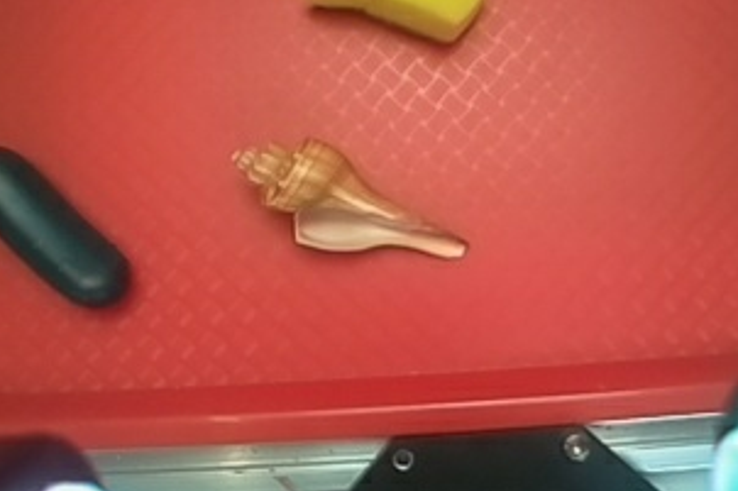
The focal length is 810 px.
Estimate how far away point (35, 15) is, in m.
0.299
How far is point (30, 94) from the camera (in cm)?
29.7
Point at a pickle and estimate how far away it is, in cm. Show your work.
Location: (47, 225)
Endpoints: (18, 254), (70, 202)
Size in pixels = √((70 − 18)² + (254 − 202)²) = 74 px
True size ≈ 2.5 cm
Distance from the camera = focal length × true size ÷ size in pixels = 810 × 2.5 ÷ 74 = 27.4 cm
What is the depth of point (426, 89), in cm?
29.7
